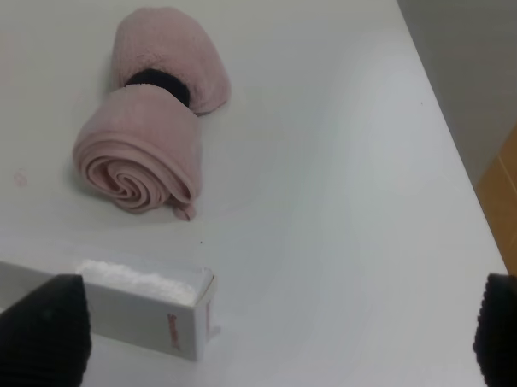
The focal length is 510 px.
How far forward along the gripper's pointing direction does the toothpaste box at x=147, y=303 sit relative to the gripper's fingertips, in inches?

5.9

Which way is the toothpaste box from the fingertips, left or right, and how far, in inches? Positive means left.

+3.0

